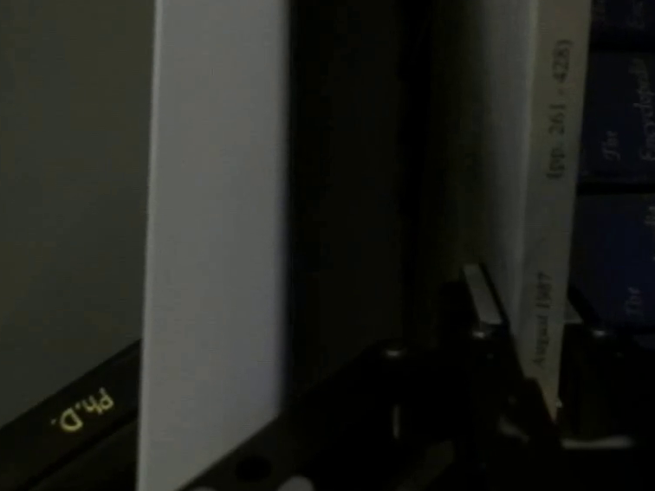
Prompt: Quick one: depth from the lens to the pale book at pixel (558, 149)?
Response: 12.0 centimeters

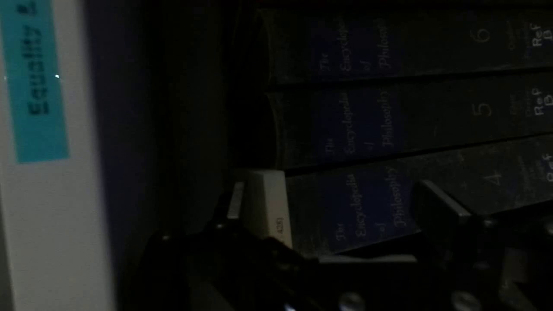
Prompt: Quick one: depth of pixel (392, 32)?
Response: 20.8 centimeters

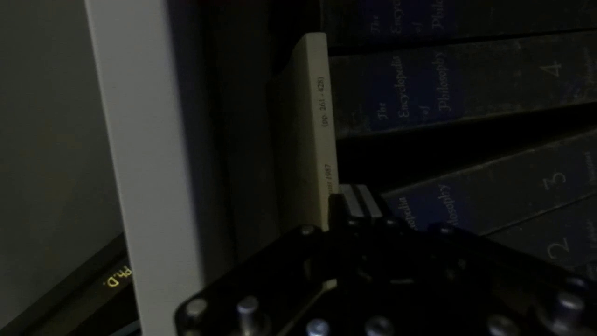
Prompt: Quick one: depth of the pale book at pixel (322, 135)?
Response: 16.4 centimeters

